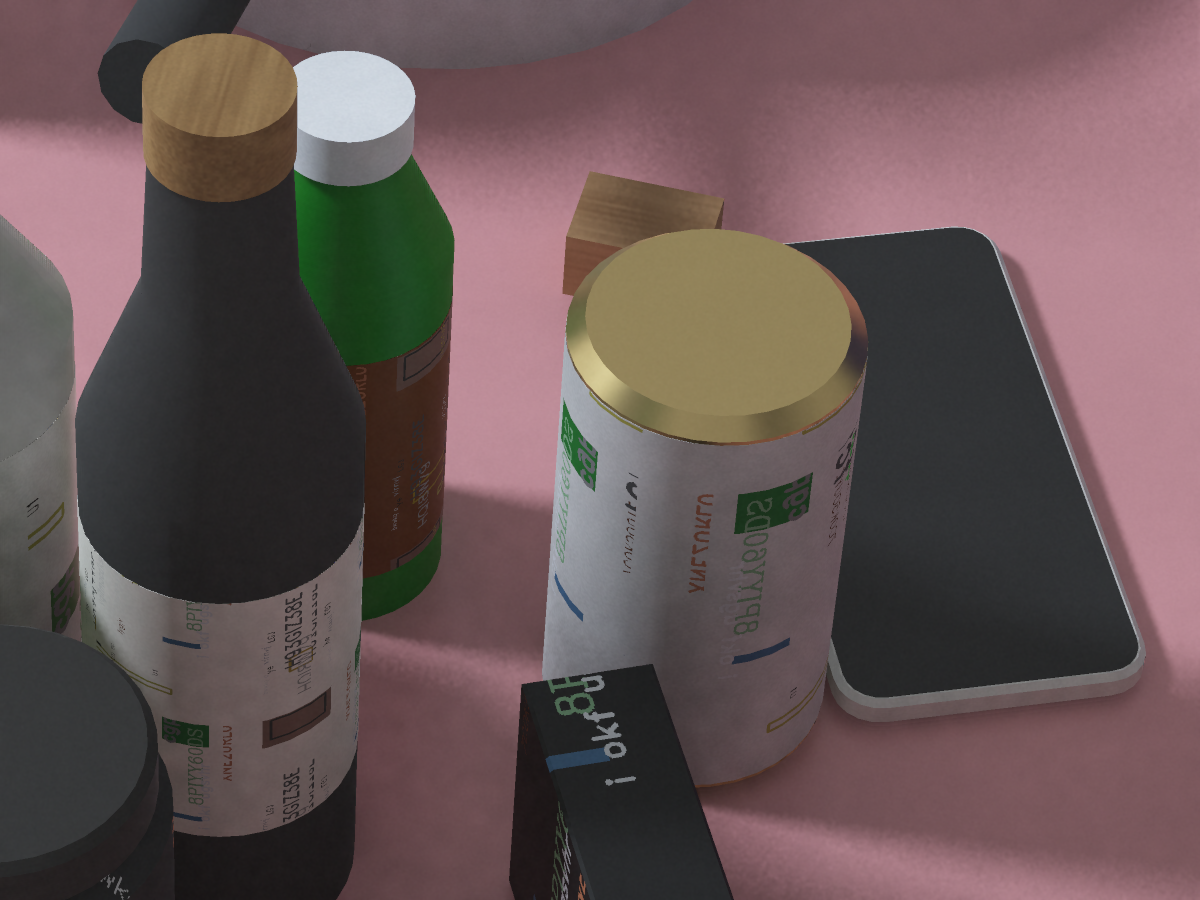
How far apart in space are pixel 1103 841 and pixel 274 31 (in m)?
0.334

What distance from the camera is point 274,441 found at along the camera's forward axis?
3.230ft

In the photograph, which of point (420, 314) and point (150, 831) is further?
point (420, 314)

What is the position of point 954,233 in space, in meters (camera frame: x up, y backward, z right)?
(0.055, -1.252, 0.091)

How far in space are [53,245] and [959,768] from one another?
0.907 ft

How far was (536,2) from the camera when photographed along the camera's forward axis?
1286mm

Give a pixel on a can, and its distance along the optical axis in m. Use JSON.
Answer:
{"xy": [707, 486], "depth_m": 1.052}

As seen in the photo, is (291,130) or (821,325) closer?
(291,130)

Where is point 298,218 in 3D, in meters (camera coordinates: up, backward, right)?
(0.051, -1.080, -0.067)

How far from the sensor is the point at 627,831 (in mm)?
1030

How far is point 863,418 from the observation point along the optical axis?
3.949ft

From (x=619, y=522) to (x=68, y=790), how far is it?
0.179 meters

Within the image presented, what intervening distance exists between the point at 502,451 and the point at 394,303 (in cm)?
11.9

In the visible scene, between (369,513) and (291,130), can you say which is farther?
(369,513)

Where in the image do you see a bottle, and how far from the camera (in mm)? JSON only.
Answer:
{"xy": [230, 491], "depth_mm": 986}

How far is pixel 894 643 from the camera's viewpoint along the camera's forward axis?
115.2 cm

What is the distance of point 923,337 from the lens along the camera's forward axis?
122.5 centimetres

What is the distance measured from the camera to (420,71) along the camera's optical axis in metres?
1.296

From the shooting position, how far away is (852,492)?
1186mm
